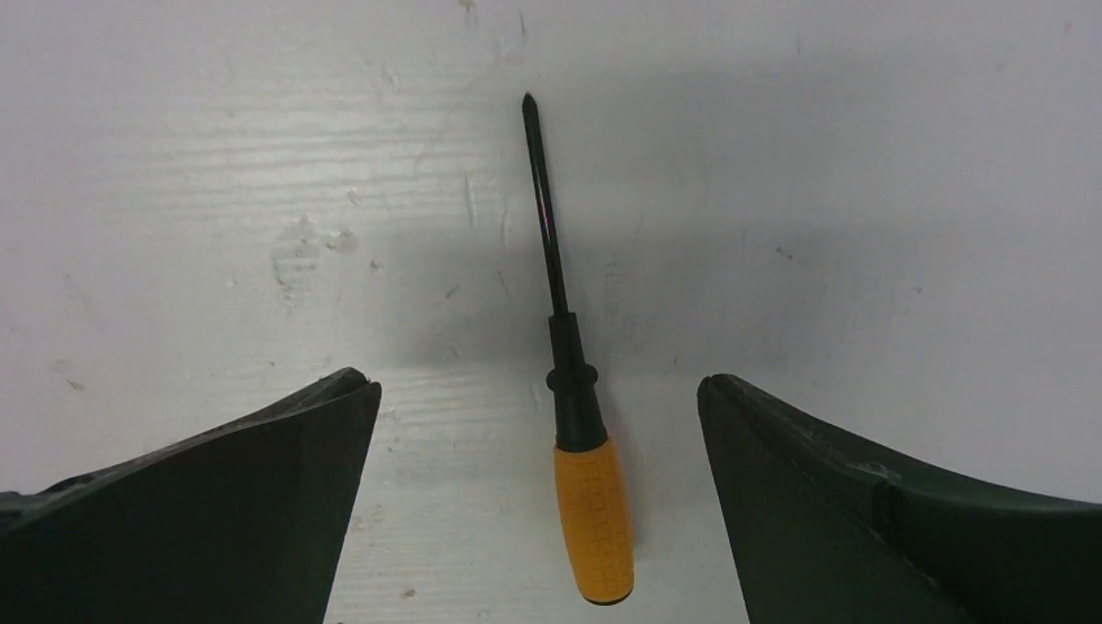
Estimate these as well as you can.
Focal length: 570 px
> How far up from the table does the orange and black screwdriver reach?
2.2 centimeters
